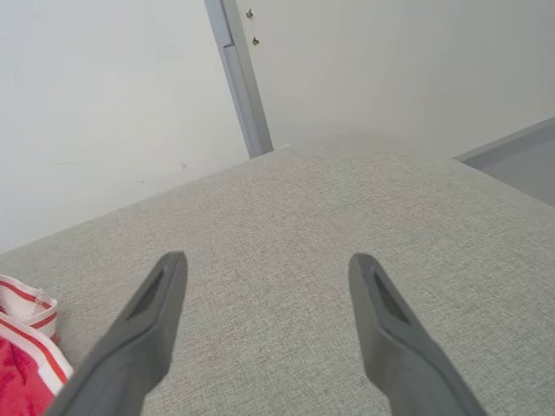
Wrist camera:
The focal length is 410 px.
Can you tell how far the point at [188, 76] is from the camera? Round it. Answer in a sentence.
It's roughly 20 in from the lens.
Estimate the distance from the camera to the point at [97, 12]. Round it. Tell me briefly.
Approximately 17 in.
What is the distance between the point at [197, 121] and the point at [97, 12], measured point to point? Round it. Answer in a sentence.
The distance is about 7 in.
